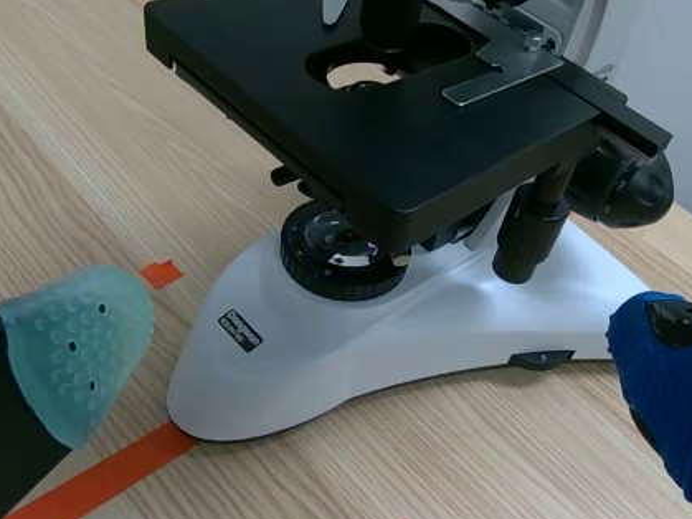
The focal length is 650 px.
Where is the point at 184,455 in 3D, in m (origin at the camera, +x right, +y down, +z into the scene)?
(-0.080, 0.098, 0.330)

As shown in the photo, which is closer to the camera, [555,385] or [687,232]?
[555,385]

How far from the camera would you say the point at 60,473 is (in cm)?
31.5

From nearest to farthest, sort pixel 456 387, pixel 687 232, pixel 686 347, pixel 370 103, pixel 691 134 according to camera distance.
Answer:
pixel 686 347 → pixel 370 103 → pixel 456 387 → pixel 687 232 → pixel 691 134

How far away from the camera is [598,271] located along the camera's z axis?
1.270 ft

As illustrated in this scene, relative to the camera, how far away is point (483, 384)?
383mm

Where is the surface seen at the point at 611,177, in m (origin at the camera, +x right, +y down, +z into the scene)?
(0.130, -0.040, 0.305)

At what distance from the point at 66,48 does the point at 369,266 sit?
1.278 feet

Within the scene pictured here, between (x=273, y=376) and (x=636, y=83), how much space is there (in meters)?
1.296

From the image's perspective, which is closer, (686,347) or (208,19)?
(686,347)

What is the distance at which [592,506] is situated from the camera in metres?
0.333

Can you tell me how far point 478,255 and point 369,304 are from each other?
0.077m

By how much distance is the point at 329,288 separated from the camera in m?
0.310

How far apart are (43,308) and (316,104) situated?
144 millimetres

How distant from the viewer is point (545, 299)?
1.192ft

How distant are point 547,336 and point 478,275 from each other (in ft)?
0.194

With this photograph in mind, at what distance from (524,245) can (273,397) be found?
5.52 inches

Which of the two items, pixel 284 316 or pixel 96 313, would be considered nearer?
pixel 96 313

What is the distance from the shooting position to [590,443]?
1.185 ft

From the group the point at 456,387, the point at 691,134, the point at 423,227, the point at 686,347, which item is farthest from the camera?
the point at 691,134

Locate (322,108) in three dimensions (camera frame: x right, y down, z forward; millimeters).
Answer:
(-7, -51, 223)

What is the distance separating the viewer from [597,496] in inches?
13.29

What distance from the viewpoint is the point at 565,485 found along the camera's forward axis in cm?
34.1
